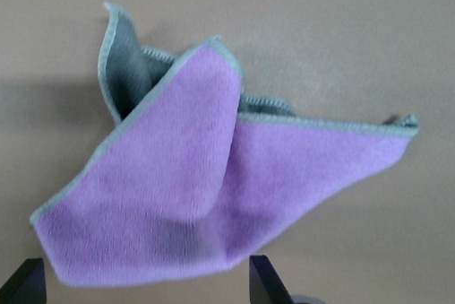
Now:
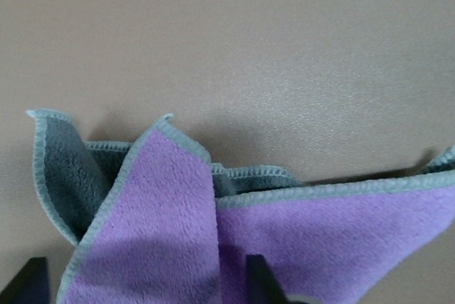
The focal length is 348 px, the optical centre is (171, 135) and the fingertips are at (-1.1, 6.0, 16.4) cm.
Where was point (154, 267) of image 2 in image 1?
[177, 151]
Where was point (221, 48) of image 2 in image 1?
out of view
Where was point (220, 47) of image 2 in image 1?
out of view
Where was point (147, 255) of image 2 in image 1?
[174, 140]
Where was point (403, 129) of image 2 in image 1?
[381, 96]
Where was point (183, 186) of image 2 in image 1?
[219, 93]
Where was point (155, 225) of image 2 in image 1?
[187, 119]
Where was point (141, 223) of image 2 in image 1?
[176, 116]
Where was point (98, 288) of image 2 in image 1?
[127, 159]
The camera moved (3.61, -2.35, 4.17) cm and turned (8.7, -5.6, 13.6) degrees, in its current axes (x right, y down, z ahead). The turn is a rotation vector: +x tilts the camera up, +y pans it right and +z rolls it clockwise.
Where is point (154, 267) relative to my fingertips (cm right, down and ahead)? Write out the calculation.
In image 1: (177, 151)
Lens distortion: small
With the camera's turn undone = (177, 151) rotated by (-8.7, 5.6, -13.6) degrees = (221, 199)
Disparity in y = 199 - 267 = -68 px
Pixels from centre = 199 - 135 = 64 px
Depth = (focal length * move down - pixels from centre * move ahead) / disparity = (348 * (-2.35) - 64 * 4.17) / (-68) = (-817.8 - 266.88) / (-68) = -1084.68 / (-68) = 16.0 cm
Right of the camera = (x - centre x) * depth / focal length = (154 - 171) * 16.0 / 348 = -0.8 cm
Down from the camera = (y - centre y) * depth / focal length = (267 - 135) * 16.0 / 348 = 6.1 cm
From the fingertips = (right, down, depth) - fingertips = (-0.8, 6.1, 16.0) - (-1.1, 6.0, 16.4) = (0.3, 0.1, -0.4) cm
Would closing now pinch that exact spot? yes
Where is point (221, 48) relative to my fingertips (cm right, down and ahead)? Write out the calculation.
In image 1: out of view, so can't triangulate
Depth ≈ 18.3 cm
Right of the camera = (x - centre x) * depth / focal length = (221 - 171) * 18.3 / 348 = 2.6 cm
Down from the camera = (y - centre y) * depth / focal length = (48 - 135) * 18.3 / 348 = -4.6 cm
From the fingertips = (right, down, depth) - fingertips = (2.6, -4.6, 18.3) - (-1.1, 6.0, 16.4) = (3.7, -10.6, 1.9) cm
Would closing now pinch that exact spot? no
